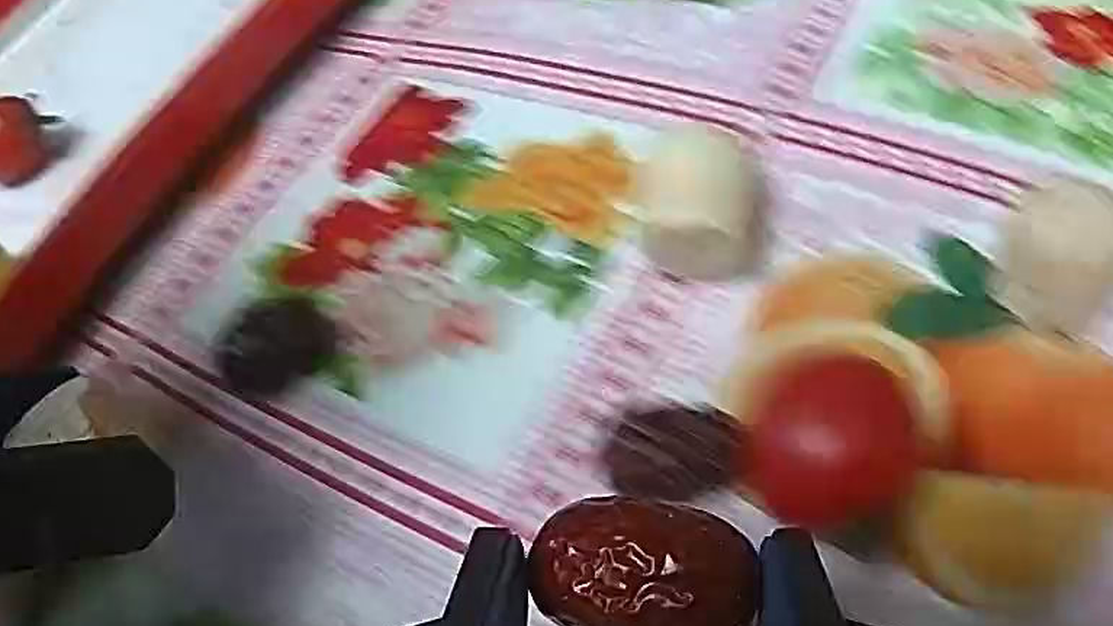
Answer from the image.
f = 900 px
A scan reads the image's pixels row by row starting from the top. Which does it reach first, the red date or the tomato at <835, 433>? the tomato
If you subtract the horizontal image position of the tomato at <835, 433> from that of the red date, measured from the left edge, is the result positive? no
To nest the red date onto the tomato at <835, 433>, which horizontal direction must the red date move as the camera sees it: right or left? right
